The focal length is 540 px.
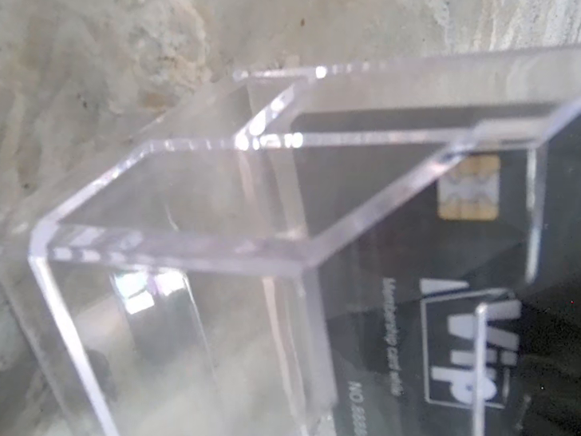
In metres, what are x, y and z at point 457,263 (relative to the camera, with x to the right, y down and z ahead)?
(0.025, 0.007, 0.092)

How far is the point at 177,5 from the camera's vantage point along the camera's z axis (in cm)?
9.7

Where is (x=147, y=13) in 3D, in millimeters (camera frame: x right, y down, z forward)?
(-26, -34, 92)

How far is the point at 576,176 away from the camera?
85 mm

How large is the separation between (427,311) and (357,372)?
0.019 meters

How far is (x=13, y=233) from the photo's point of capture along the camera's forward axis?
0.259ft

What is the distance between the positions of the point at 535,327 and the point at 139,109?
0.246ft

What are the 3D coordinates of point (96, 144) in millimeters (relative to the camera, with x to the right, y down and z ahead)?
(-34, -12, 88)

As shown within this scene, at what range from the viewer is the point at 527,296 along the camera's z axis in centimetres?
9.3

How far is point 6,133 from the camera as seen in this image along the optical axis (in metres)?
0.075

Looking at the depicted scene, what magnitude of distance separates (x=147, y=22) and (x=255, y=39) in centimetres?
3.0

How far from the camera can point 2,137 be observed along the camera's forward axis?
75 mm

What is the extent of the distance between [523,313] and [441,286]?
1.3 cm

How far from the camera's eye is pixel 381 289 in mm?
97

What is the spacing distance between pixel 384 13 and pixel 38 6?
109 mm

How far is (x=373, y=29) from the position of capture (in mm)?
156

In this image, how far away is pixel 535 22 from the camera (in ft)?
0.893

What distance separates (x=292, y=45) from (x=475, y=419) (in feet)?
0.270
